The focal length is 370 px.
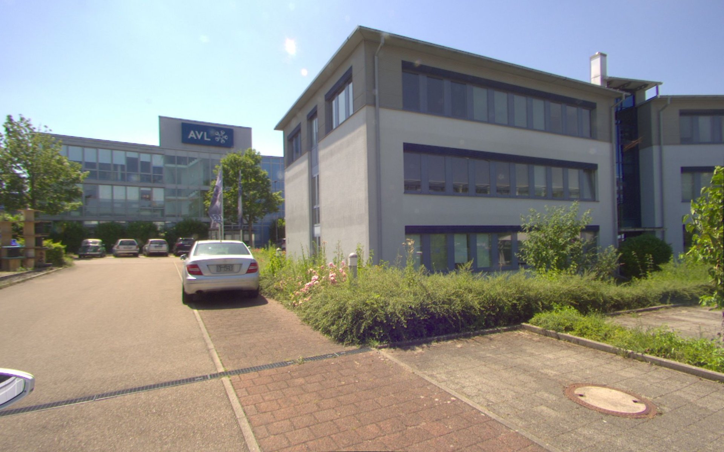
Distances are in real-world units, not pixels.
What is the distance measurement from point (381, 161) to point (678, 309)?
974 centimetres

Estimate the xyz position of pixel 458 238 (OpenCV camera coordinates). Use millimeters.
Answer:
(4162, 222, 16103)

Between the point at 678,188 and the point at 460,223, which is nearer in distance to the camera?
the point at 460,223

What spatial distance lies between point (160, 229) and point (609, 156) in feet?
124

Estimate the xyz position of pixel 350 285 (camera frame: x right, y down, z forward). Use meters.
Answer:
(-0.20, 0.86, 6.31)

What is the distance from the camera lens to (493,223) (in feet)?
54.5

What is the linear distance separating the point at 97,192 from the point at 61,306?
120ft

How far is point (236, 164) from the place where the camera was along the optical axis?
3684 cm

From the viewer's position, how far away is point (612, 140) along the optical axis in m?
20.4

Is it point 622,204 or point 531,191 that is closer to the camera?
point 531,191

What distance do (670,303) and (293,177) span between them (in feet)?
65.9

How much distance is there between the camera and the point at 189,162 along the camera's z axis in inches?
1682

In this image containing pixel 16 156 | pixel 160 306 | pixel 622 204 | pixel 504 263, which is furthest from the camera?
pixel 16 156

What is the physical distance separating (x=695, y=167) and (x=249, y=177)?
36306 mm

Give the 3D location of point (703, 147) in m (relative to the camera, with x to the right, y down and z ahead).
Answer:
(19.61, -4.75, 21.28)

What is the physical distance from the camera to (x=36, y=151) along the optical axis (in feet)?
89.3

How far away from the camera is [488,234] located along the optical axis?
16.7 metres

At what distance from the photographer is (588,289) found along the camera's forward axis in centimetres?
737

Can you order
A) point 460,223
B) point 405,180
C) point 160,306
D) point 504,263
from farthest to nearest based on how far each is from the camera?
point 504,263 > point 460,223 > point 405,180 > point 160,306

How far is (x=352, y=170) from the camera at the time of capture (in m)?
15.4

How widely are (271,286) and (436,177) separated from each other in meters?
9.10

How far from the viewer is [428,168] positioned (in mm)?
15434

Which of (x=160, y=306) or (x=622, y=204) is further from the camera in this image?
(x=622, y=204)
